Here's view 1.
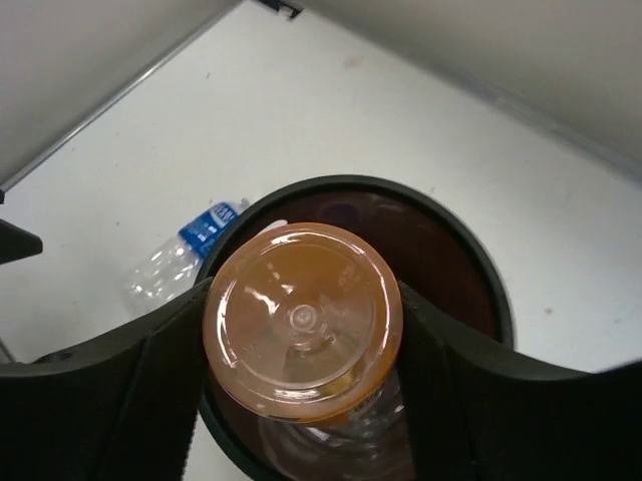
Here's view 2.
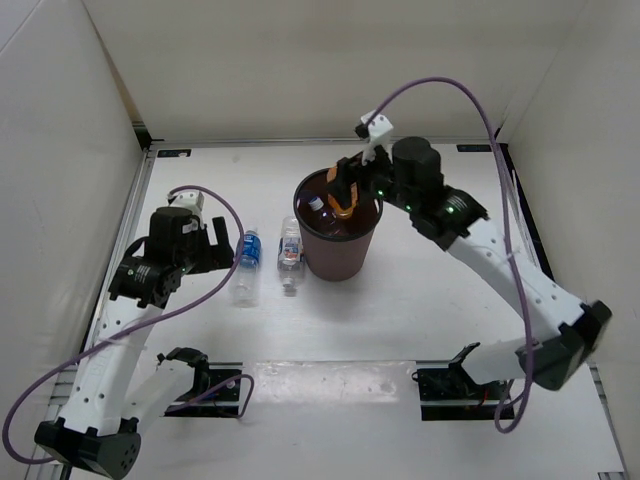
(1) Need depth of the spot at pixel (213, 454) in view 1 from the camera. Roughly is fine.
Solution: 44 cm
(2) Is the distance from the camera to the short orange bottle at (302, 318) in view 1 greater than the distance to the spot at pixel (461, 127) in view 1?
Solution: no
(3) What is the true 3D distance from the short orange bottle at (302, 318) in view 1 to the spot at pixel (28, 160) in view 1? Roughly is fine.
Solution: 73 cm
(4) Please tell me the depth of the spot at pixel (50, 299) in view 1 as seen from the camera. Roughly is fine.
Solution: 53 cm
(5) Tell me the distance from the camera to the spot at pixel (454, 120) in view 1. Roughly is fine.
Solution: 57 cm
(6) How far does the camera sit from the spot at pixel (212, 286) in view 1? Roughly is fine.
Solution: 13 cm
